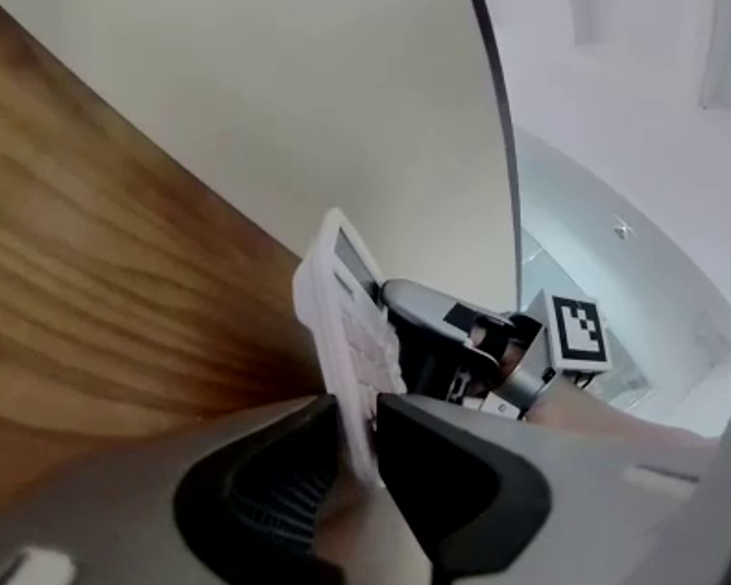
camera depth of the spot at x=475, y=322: 21.2 centimetres
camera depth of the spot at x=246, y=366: 14.9 centimetres
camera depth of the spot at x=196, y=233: 16.2 centimetres
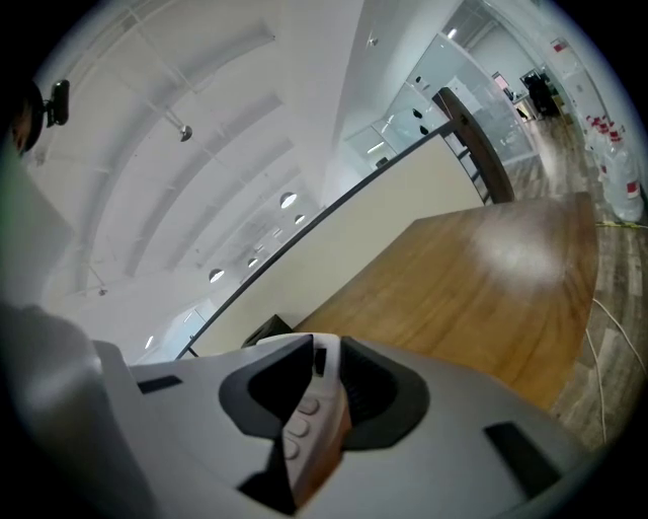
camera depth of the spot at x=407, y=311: 27.0 centimetres
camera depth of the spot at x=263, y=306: 59.9 centimetres
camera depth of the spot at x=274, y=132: 275.0 centimetres
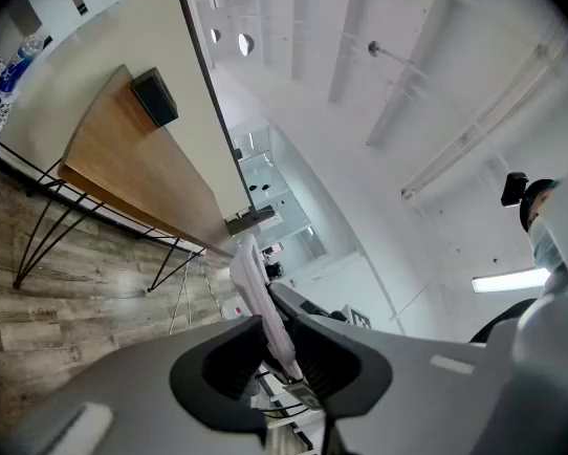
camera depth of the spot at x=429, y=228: 228.9 centimetres
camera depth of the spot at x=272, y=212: 245.4 centimetres
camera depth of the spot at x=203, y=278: 196.9 centimetres
